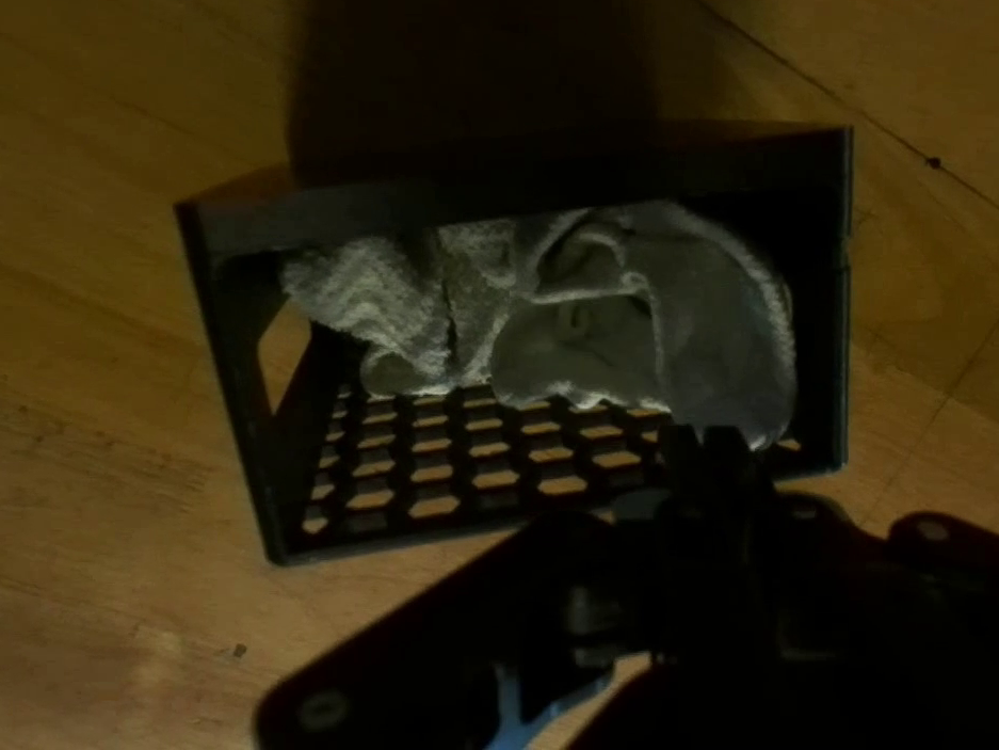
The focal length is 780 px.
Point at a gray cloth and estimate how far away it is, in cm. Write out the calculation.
Pixel: (725, 335)
Edges: (282, 265), (795, 337)
Size in pixels = sqrt((795 - 282)**2 + (337 - 265)**2) = 518 px
Physical size ~ 12.4 cm
Depth = focal length * physical size / size in pixels = 780 * 12.4 / 518 = 18.7 cm
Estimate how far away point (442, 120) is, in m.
0.27
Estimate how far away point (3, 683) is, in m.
0.31
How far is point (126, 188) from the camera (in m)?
0.26
